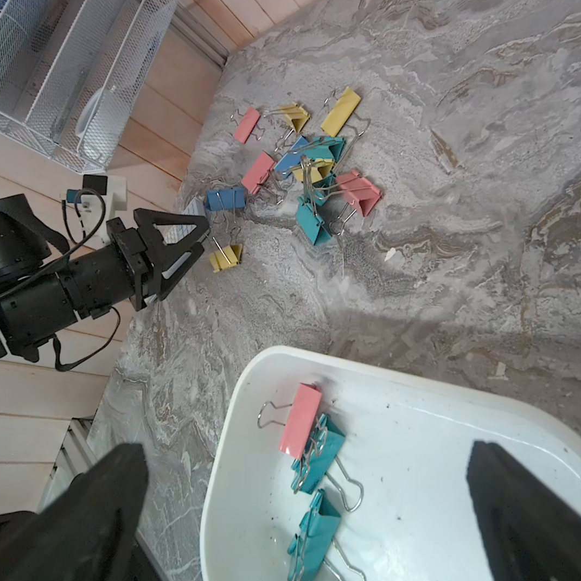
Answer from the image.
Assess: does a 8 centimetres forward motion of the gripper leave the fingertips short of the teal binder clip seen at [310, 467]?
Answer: Yes.
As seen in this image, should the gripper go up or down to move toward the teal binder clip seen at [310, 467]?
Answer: Down.
